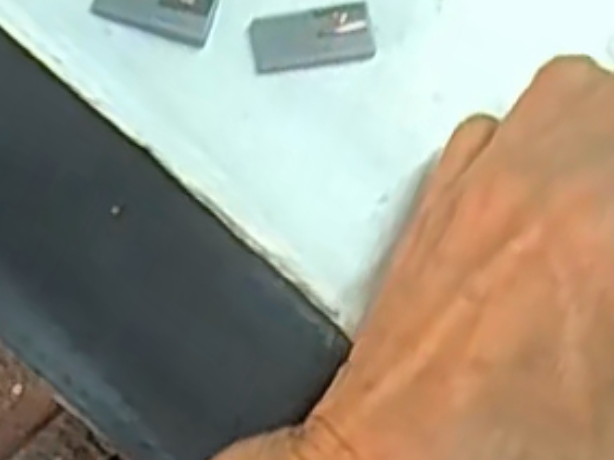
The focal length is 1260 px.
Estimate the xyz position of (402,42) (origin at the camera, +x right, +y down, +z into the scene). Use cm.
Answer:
(2.3, -4.5, 30.2)

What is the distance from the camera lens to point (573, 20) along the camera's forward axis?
1.009 ft

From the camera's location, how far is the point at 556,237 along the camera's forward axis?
0.21 metres

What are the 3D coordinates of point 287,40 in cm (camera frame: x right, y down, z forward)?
(-0.5, -4.5, 29.8)

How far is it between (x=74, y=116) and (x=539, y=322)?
0.385ft

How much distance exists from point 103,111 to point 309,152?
48mm

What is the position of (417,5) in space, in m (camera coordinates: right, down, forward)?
(0.026, -0.054, 0.305)

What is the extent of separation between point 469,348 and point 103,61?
0.12m

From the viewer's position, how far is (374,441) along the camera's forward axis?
220mm

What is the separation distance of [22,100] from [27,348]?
0.06m

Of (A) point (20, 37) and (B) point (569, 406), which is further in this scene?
(A) point (20, 37)

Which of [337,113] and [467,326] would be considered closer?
[467,326]

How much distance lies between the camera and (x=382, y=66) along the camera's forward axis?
0.983ft

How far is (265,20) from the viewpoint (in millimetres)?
299

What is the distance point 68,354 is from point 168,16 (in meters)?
0.08

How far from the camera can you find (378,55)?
30.0cm

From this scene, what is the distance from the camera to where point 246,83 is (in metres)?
0.29

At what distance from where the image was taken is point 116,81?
282mm

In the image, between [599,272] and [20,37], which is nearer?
[599,272]

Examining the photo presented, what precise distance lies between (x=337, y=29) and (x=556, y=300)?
0.11 metres

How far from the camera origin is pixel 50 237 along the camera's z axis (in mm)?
275
